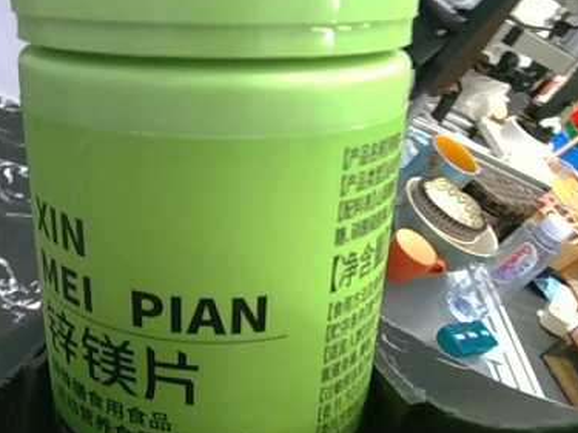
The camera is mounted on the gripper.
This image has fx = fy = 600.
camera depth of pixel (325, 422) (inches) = 3.3
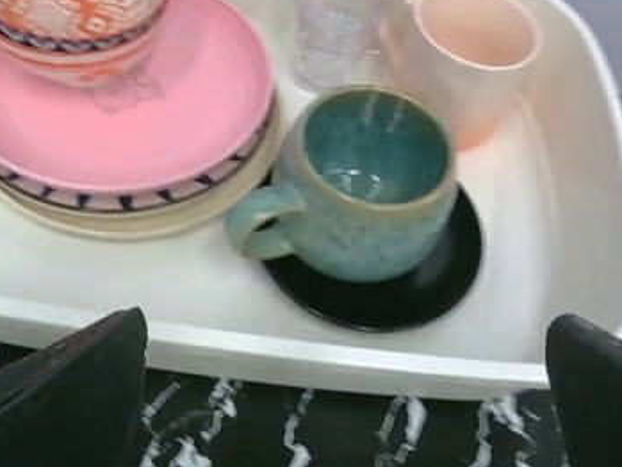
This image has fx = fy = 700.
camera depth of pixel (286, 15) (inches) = 20.4
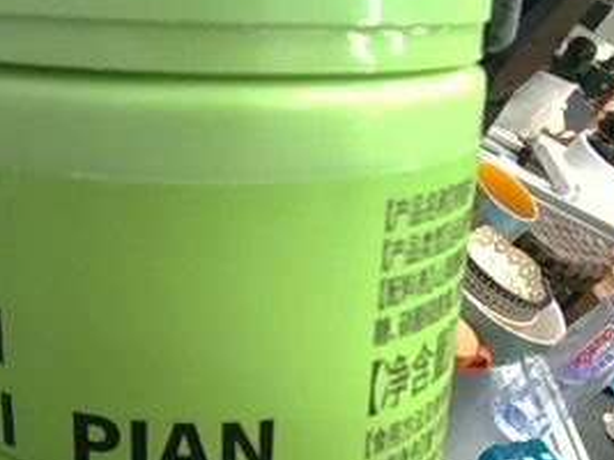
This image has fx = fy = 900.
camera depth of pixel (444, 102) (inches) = 3.0
